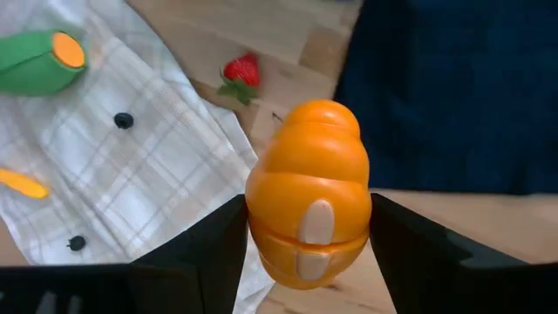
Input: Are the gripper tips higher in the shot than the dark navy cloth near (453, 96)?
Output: No.
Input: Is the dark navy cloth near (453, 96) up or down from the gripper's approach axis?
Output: To aim directly at the dark navy cloth near (453, 96), the end effector must shift, in its own frame, up.
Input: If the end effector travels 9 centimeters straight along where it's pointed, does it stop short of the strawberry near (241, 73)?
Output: yes
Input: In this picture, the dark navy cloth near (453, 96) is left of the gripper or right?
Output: The dark navy cloth near (453, 96) lies to the gripper's right.
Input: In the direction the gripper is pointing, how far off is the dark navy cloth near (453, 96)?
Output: To be level with the dark navy cloth near (453, 96), the gripper must still advance 13.8 centimeters.
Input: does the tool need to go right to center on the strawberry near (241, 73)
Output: no
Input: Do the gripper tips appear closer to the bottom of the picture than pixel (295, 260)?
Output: No.
